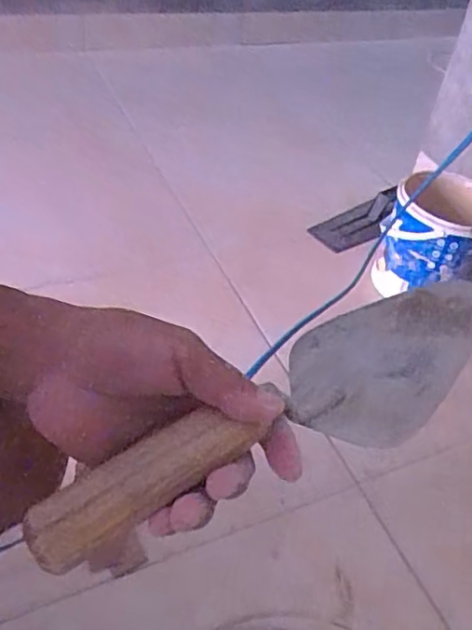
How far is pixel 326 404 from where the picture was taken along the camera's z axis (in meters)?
0.353

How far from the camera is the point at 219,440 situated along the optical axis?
29.5 centimetres

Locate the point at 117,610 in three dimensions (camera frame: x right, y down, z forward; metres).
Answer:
(-0.124, 0.310, 0.660)

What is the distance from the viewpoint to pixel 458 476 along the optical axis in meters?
0.806

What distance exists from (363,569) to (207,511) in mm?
481

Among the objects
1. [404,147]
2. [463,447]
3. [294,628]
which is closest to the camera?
[294,628]

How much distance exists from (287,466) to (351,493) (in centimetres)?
49.9

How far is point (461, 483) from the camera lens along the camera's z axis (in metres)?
0.801

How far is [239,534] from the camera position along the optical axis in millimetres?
713

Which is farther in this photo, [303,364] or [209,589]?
[209,589]

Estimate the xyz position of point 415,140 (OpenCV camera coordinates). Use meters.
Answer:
(0.414, -0.402, 1.367)

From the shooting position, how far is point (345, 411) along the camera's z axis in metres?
0.346

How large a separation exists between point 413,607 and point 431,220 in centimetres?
53.8

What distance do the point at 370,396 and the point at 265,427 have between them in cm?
7.6

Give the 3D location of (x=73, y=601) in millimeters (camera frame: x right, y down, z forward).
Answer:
(-171, 301, 663)

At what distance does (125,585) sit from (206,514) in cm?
44.8

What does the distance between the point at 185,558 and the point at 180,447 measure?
453 mm

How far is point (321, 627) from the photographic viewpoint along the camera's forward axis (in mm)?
503

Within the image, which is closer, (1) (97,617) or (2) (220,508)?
(1) (97,617)

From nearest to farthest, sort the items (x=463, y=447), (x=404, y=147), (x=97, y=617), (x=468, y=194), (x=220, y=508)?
1. (x=97, y=617)
2. (x=220, y=508)
3. (x=463, y=447)
4. (x=468, y=194)
5. (x=404, y=147)

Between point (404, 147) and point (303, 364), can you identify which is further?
point (404, 147)

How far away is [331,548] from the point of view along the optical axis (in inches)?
28.22

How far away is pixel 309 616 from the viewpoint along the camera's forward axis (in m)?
0.510
